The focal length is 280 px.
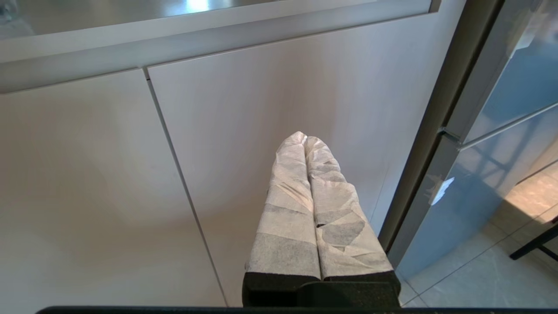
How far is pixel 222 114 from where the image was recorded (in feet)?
1.338

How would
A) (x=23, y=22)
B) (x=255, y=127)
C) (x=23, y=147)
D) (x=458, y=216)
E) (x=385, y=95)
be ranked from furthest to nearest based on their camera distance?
(x=458, y=216)
(x=385, y=95)
(x=255, y=127)
(x=23, y=147)
(x=23, y=22)

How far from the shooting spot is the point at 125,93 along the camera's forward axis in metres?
0.334

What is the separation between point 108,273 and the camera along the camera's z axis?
1.677ft

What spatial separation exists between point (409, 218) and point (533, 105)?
412 millimetres

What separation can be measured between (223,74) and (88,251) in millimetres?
356

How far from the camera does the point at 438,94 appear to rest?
630 millimetres

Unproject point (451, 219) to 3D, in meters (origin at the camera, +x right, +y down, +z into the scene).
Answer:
(0.576, 0.202, 0.956)

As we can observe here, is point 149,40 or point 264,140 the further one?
point 264,140

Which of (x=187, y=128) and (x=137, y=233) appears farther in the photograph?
(x=137, y=233)

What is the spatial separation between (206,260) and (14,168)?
0.385 metres

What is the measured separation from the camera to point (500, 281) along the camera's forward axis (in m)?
1.226

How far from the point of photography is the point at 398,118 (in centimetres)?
60.6

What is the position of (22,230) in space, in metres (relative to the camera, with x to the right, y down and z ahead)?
(-0.342, 0.097, 0.385)

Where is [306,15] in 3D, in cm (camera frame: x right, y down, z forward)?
(3.7, -18.9, 38.1)

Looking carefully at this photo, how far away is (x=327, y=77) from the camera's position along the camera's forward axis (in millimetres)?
453

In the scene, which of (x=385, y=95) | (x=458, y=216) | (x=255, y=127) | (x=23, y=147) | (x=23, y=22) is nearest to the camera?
(x=23, y=22)

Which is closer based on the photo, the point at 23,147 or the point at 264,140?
the point at 23,147

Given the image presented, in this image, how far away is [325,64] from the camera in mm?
435

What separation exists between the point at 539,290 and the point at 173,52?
5.353 feet

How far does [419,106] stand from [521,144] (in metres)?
0.466

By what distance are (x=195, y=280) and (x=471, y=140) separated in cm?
70.6

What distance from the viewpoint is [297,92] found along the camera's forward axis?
0.444 m
